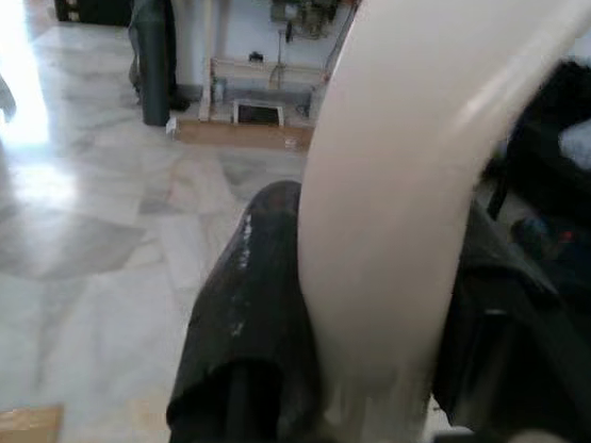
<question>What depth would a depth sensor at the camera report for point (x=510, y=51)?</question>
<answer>approximately 7.6cm</answer>
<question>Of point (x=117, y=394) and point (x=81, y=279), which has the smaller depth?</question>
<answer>point (x=117, y=394)</answer>
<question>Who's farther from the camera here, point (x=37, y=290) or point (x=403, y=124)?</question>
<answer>point (x=37, y=290)</answer>
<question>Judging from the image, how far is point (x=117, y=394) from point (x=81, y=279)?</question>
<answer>approximately 36.1cm</answer>
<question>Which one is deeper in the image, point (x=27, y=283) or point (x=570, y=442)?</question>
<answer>point (x=27, y=283)</answer>
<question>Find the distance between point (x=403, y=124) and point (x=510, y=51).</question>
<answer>approximately 2.3cm</answer>
